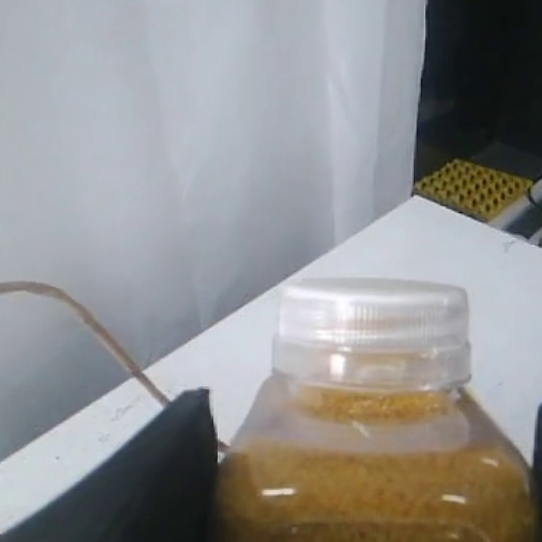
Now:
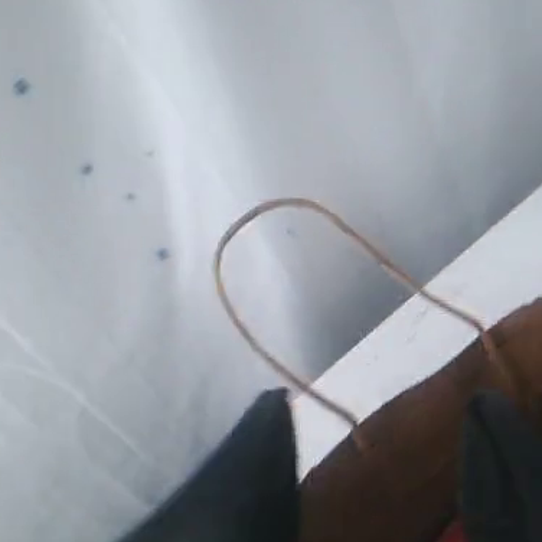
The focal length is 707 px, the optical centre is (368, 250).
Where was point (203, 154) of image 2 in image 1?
out of view
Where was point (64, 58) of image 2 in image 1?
out of view
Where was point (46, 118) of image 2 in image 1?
out of view
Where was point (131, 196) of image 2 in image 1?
out of view
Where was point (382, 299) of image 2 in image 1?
[82, 383]
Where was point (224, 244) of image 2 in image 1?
out of view
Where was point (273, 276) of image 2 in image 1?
out of view
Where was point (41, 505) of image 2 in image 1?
out of view
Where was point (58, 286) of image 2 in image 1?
out of view
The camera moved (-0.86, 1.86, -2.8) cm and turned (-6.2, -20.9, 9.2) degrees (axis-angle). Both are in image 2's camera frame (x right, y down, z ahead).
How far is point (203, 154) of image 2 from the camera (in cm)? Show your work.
In image 1: out of view, so can't triangulate
Estimated depth ≈ 60.8 cm
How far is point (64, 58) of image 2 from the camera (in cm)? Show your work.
In image 1: out of view, so can't triangulate
Estimated depth ≈ 51.5 cm
